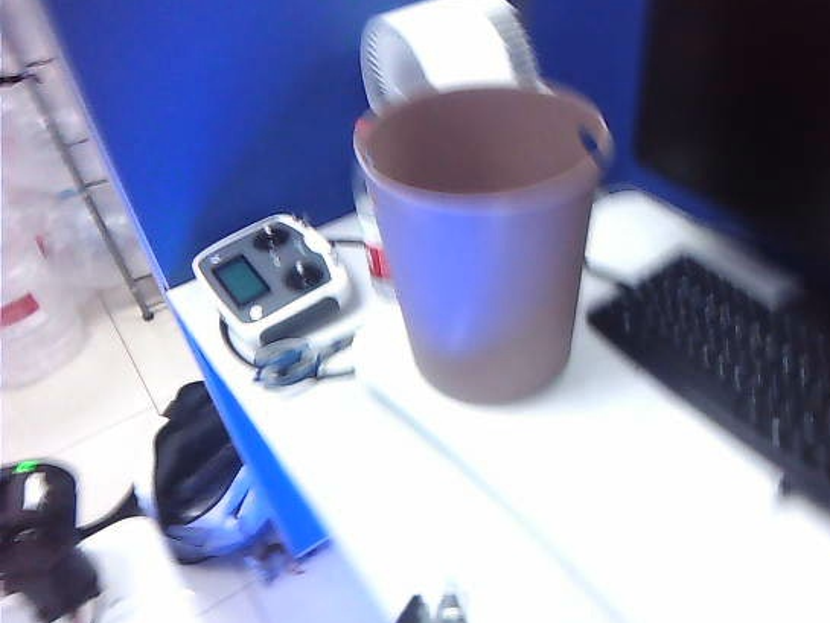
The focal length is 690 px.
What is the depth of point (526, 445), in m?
0.648
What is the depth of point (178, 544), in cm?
138.1
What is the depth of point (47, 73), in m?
1.760
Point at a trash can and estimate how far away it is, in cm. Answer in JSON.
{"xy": [482, 177], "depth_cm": 68.3}
